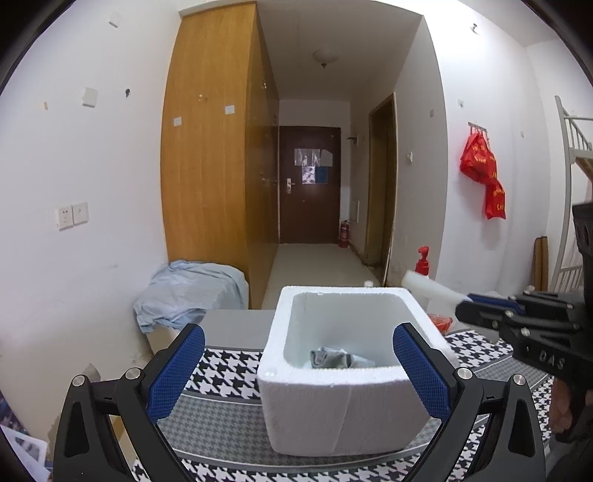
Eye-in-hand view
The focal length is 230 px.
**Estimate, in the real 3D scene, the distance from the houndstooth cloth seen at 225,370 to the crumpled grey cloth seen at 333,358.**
The segment joining the houndstooth cloth seen at 225,370 and the crumpled grey cloth seen at 333,358 has a length of 7.8 inches.

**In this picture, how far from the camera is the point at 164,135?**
Measured from the camera, the point at 164,135 is 45.2 inches away.

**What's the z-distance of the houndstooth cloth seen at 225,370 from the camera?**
From the look of it, the houndstooth cloth seen at 225,370 is 13.9 inches from the camera.

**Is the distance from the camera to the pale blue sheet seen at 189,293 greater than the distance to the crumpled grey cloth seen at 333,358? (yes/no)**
yes

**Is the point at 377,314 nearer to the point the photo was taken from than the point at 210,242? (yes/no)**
yes

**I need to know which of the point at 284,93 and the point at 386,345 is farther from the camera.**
Comparing the point at 284,93 with the point at 386,345, the object at greater depth is the point at 284,93.

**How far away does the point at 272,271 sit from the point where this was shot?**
The point at 272,271 is at a depth of 109.9 inches.

